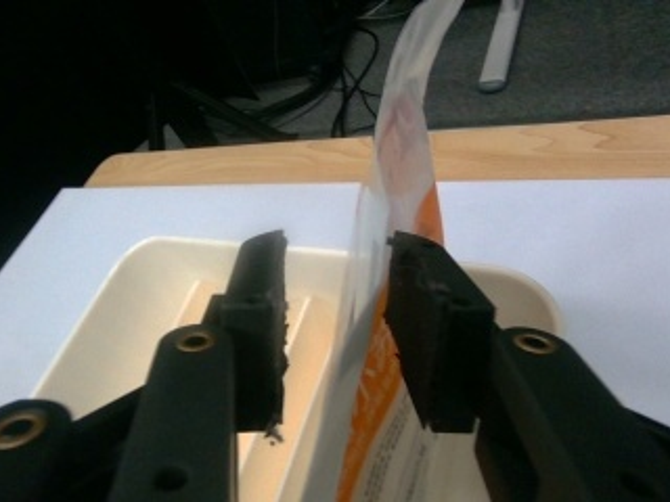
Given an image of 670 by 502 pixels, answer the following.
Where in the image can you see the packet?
[392, 210]

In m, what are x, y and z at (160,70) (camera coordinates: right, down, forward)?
(-0.570, -0.591, 1.430)

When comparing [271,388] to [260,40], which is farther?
[260,40]

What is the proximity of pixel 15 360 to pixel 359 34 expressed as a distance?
5.806ft

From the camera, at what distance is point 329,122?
1554mm

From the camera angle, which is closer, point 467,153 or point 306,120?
point 467,153

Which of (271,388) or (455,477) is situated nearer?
(271,388)

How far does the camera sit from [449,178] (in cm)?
37.9

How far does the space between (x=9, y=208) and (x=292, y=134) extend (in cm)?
87.1

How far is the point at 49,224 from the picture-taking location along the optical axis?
50.8 centimetres

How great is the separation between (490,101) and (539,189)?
1131mm

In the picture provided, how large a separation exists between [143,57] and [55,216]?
1.065 m

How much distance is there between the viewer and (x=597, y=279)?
0.902 feet

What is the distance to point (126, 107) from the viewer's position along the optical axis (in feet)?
4.653

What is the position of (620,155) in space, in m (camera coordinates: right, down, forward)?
(0.203, -0.068, 0.344)

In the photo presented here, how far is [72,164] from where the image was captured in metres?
1.228

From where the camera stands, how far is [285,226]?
380mm

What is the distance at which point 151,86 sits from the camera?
1435 millimetres
